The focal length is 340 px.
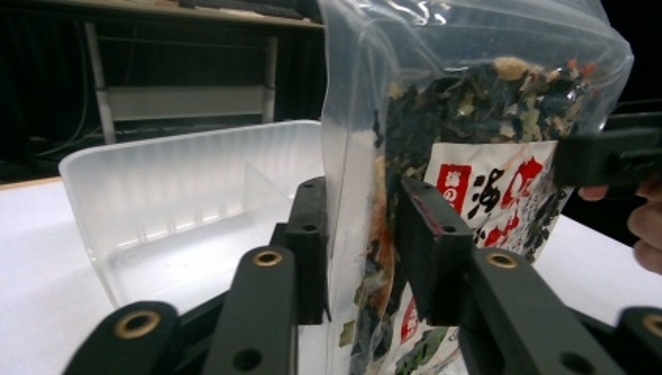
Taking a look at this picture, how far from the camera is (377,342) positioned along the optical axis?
0.127 metres

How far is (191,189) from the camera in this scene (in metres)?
0.312

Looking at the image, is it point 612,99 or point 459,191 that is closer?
point 459,191

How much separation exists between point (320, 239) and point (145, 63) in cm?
175.5

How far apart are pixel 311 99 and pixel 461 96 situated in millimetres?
2114

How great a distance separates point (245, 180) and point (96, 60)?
1.372 metres

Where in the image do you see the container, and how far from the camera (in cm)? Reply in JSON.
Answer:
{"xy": [158, 194], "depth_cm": 29.4}

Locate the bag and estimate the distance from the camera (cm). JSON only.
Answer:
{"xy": [486, 117], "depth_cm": 13.4}

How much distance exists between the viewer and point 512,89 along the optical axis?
0.438ft

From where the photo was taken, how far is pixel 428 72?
0.310ft

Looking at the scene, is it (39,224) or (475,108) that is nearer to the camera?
(475,108)

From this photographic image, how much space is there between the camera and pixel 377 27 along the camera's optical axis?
82 mm

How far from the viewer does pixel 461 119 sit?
0.392ft

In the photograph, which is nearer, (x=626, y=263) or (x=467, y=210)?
(x=467, y=210)

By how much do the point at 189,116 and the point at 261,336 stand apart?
183.0 centimetres

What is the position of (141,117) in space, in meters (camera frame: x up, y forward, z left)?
(0.321, 1.545, 0.871)

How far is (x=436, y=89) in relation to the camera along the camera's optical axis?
9.8 cm

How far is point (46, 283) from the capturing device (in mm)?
250

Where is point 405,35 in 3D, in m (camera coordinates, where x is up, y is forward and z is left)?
(0.040, 0.088, -0.019)
